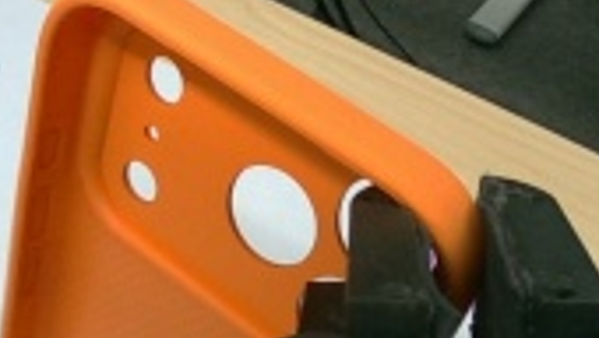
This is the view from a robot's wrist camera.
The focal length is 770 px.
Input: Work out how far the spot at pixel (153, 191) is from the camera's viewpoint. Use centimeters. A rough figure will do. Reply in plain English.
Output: It's about 11 centimetres away.
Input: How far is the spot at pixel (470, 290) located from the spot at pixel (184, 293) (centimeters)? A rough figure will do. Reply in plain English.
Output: Around 5 centimetres, point to point.
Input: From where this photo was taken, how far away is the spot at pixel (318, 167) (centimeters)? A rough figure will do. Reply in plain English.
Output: 10 centimetres.
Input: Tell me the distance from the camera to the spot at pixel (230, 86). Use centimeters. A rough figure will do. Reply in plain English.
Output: Roughly 9 centimetres from the viewpoint.
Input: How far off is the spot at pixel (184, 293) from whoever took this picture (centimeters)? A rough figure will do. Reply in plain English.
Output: 12 centimetres from the camera.
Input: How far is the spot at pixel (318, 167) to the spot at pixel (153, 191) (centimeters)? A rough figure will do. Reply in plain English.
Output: Looks like 3 centimetres.
